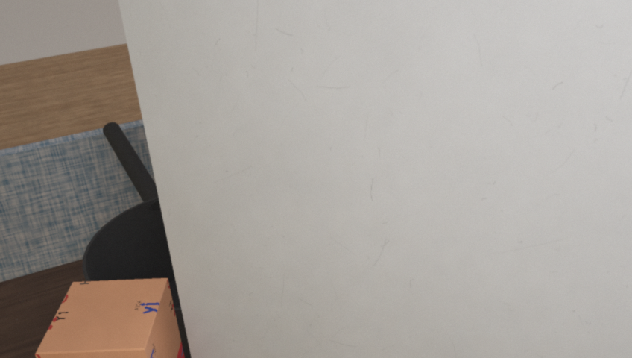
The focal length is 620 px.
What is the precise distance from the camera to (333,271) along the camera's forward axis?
13.00 inches

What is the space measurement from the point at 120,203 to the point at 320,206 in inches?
24.29

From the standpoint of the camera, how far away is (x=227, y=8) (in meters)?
0.285

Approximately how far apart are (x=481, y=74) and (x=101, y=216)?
0.725 meters

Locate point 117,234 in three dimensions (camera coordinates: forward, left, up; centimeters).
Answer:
(65.1, 20.8, -5.8)

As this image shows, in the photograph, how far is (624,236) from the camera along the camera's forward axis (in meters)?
0.242

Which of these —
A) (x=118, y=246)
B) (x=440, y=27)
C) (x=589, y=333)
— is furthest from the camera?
(x=118, y=246)

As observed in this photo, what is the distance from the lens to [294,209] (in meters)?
0.323

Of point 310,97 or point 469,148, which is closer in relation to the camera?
point 469,148

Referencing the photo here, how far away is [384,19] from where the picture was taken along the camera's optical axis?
0.818ft

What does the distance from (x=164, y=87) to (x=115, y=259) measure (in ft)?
1.229

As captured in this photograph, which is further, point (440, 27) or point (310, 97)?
point (310, 97)

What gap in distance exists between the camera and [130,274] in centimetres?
68.0

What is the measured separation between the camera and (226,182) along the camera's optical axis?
339mm

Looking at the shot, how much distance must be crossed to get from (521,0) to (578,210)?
3.40 inches

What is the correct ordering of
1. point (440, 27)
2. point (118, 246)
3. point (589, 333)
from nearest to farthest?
point (440, 27) < point (589, 333) < point (118, 246)

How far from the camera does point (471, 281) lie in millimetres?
289

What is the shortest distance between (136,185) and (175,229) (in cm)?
34.5

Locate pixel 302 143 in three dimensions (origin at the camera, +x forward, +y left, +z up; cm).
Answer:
(30.0, 0.6, 1.7)

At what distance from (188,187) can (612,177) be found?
22.1 centimetres

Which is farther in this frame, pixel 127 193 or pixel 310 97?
pixel 127 193

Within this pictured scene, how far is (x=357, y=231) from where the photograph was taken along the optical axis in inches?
12.16

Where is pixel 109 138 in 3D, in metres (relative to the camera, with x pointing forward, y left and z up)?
(0.769, 0.257, 0.050)
